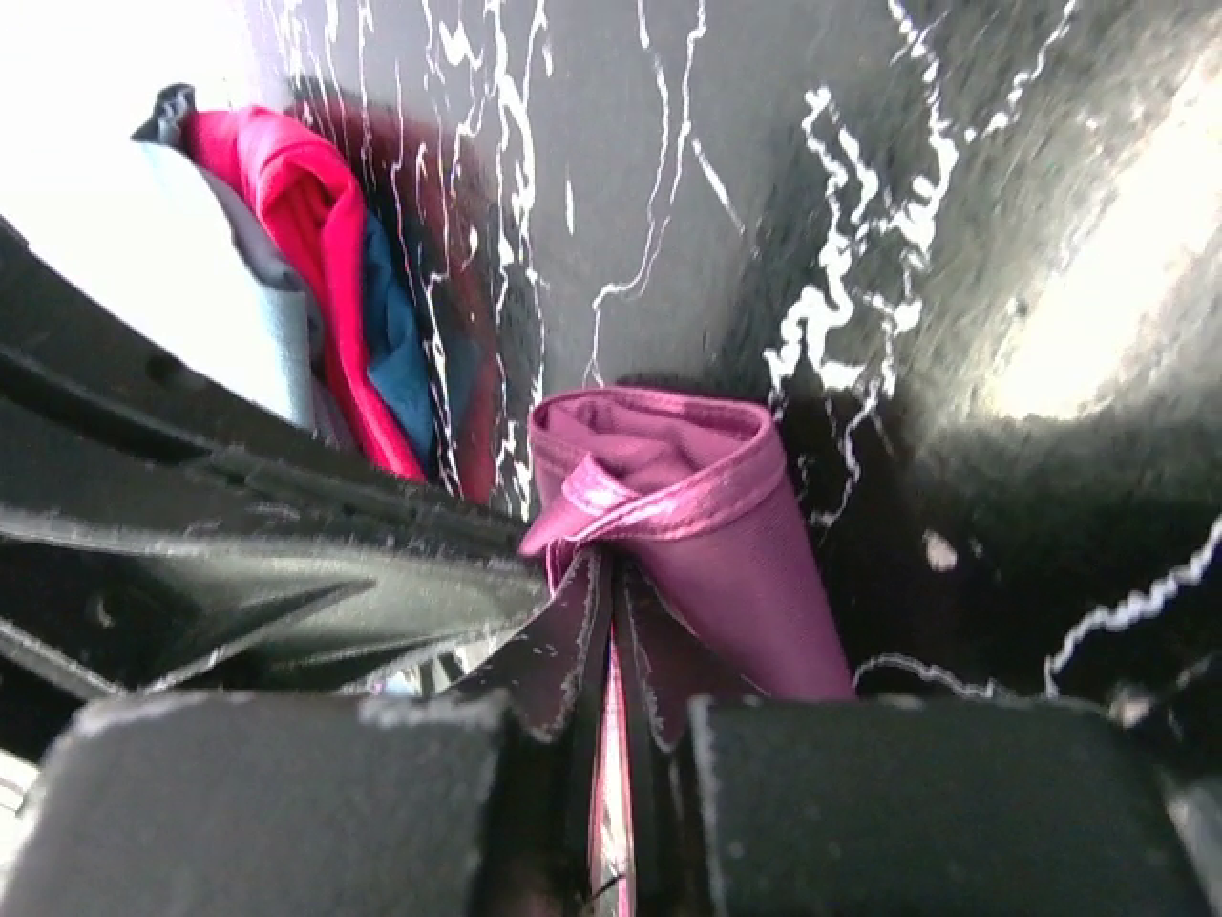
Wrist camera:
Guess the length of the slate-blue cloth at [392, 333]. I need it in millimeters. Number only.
83
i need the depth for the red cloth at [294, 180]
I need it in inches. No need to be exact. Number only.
10
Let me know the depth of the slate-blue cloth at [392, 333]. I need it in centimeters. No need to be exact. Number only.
28
